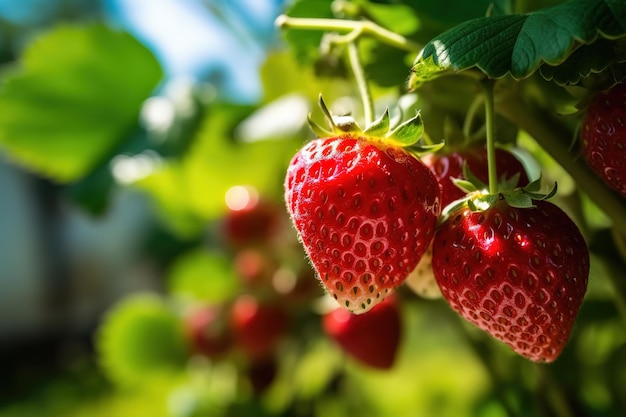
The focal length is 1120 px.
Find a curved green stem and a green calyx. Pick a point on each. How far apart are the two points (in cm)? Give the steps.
Curved green stem: pixel (348, 28), depth ≈ 26.8 cm
Green calyx: pixel (378, 130), depth ≈ 26.0 cm
Offset across the image ≈ 2.6 cm
Depth offset = 26.8 − 26.0 = 0.8 cm
Straight-line distance = √(offset across the image² + depth offset²) = √(2.6² + 0.8²) = 2.7 cm
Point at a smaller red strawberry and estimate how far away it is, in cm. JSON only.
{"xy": [513, 272], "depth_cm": 24.7}
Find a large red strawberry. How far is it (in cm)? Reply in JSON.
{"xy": [361, 214], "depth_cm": 25.3}
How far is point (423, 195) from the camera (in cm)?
25.2
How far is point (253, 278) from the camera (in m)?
0.49
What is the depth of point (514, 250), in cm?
24.7
